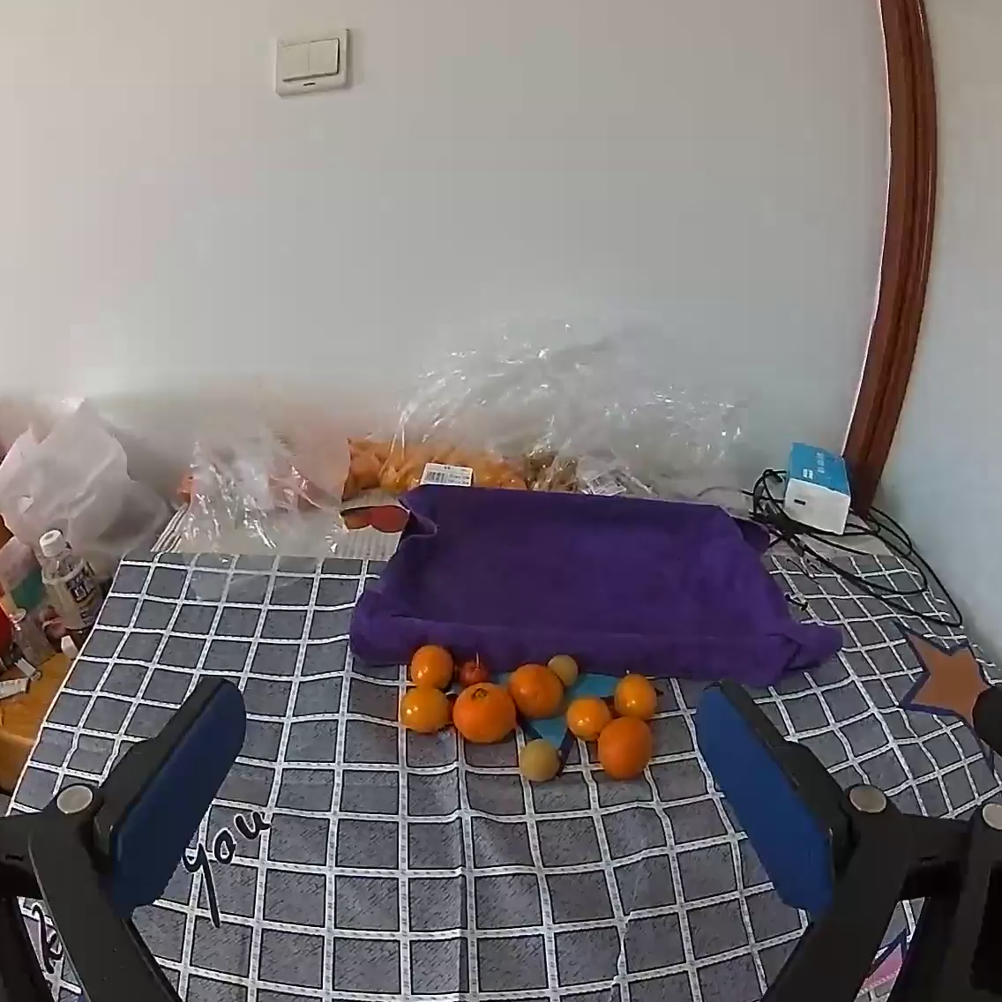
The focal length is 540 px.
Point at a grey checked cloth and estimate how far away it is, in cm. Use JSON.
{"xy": [379, 893], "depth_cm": 25.4}
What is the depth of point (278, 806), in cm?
29.6
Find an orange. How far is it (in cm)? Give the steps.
Location: (482, 714)
Edges: (453, 718), (514, 708)
Apparent size = √((514 − 453)² + (718 − 708)²) = 62 px
True size ≈ 4.1 cm
Distance = focal length × true size ÷ apparent size = 540 × 4.1 ÷ 62 = 35.7 cm
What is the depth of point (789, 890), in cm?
6.1
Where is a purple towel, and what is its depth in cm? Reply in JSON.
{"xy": [516, 578], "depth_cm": 49.6}
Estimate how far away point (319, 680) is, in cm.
38.6
